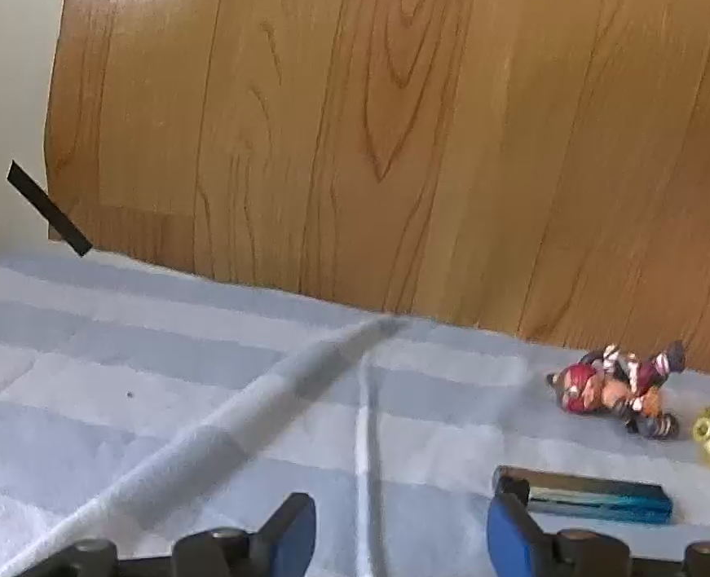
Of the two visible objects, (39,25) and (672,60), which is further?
(39,25)

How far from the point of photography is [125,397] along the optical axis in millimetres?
272

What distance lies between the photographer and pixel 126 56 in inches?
16.34

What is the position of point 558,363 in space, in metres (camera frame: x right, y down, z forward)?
(0.141, 0.050, 0.402)

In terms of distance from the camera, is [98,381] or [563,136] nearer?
[98,381]

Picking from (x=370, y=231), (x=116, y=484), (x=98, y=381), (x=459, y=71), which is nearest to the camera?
(x=116, y=484)

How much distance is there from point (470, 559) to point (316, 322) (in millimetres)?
233

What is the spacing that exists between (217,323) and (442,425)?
166 mm

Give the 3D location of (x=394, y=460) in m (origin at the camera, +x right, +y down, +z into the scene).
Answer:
(0.016, 0.073, 0.251)

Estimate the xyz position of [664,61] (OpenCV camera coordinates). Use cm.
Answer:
(21.3, -16.7, 36.9)

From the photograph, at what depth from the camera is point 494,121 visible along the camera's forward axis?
1.311 ft

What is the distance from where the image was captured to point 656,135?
390mm

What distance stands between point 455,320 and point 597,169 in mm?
156

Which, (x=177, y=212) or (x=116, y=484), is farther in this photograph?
(x=177, y=212)

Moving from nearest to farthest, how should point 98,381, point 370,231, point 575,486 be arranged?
point 575,486, point 98,381, point 370,231

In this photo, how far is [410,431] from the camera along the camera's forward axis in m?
0.28

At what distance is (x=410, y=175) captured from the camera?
42.0cm

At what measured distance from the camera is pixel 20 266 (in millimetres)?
435

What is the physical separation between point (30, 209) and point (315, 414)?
1.129ft

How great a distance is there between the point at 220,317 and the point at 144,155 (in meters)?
0.15

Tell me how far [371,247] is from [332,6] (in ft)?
0.58

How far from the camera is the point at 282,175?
0.43m

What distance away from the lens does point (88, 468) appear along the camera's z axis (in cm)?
21.4
